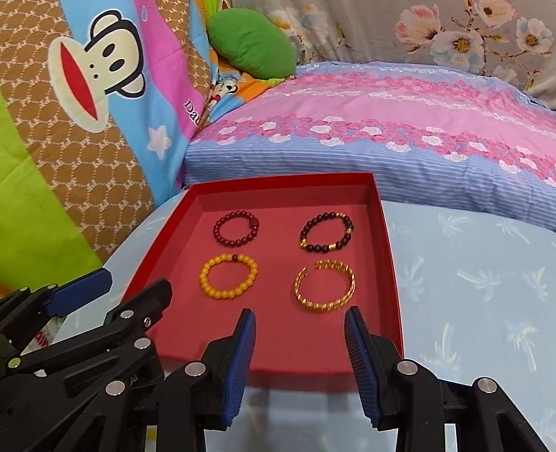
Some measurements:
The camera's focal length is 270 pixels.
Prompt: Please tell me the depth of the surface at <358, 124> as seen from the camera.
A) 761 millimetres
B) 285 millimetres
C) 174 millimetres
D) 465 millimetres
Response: D) 465 millimetres

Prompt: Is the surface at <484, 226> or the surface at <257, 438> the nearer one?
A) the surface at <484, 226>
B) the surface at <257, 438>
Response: B) the surface at <257, 438>

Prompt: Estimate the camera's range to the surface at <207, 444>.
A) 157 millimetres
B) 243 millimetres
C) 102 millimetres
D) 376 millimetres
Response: A) 157 millimetres

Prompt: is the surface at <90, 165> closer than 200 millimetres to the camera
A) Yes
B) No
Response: B) No

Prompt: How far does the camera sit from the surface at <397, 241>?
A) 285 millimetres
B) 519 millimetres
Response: A) 285 millimetres

